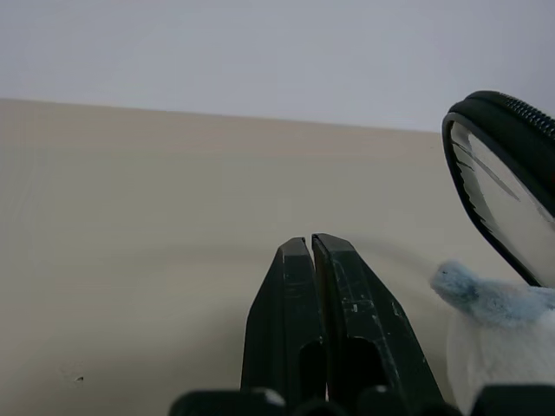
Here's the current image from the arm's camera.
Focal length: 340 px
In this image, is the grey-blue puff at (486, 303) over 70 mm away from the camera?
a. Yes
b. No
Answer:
a
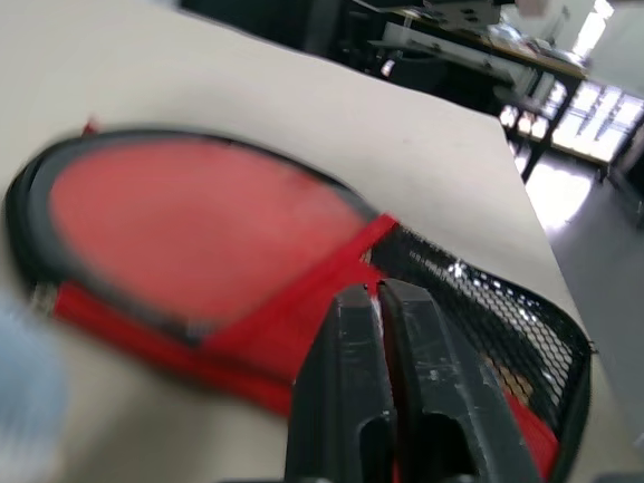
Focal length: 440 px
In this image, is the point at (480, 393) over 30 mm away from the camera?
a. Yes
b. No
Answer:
a
